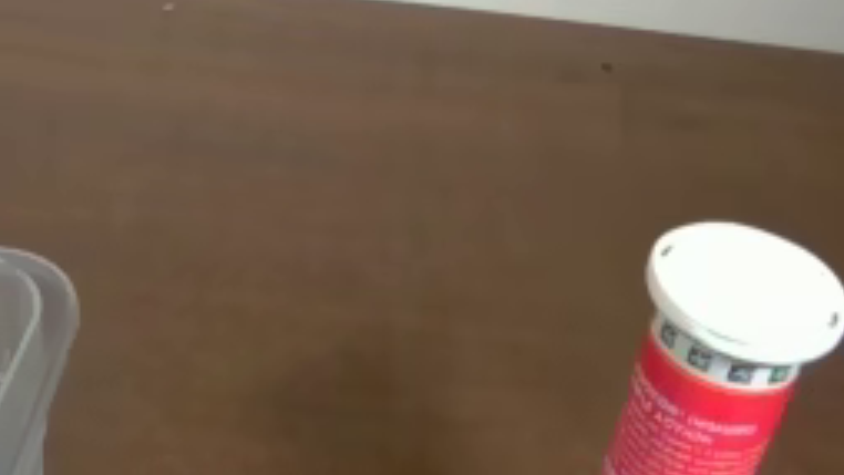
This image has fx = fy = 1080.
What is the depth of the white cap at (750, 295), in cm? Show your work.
Real size ≈ 3.3 cm
Edge pixels: (654, 247), (835, 338)
Size in the image = sqrt((835 - 654)^2 + (338 - 247)^2) = 203 px
Depth = focal length * real size / size in the image = 1080 * 3.3 / 203 = 17.6 cm
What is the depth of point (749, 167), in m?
0.500
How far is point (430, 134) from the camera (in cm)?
49.9
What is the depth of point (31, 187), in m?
0.435
